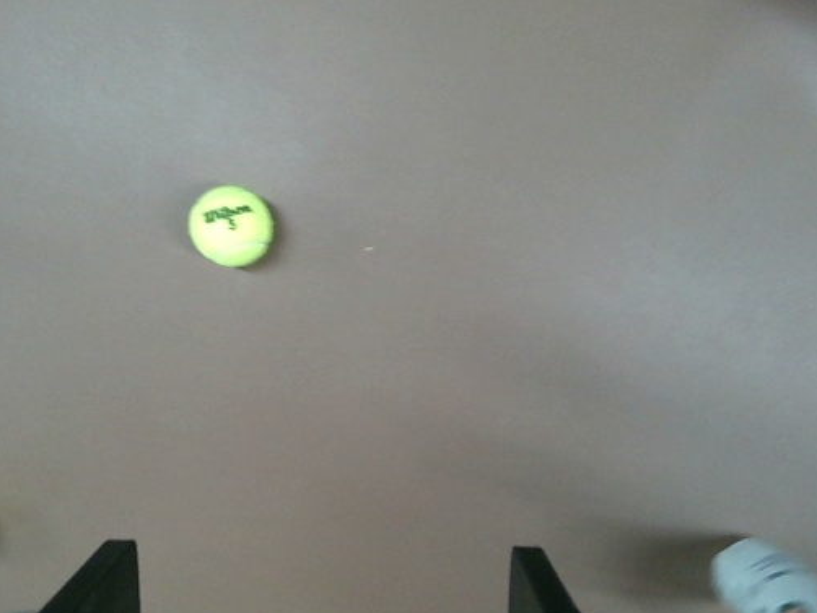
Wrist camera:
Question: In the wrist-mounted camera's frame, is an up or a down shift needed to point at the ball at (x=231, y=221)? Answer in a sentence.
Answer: Shift up.

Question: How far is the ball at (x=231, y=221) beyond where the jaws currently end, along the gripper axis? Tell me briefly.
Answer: Around 37.2 cm forward.

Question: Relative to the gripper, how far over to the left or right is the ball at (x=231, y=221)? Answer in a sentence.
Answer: That's 10.0 cm left.

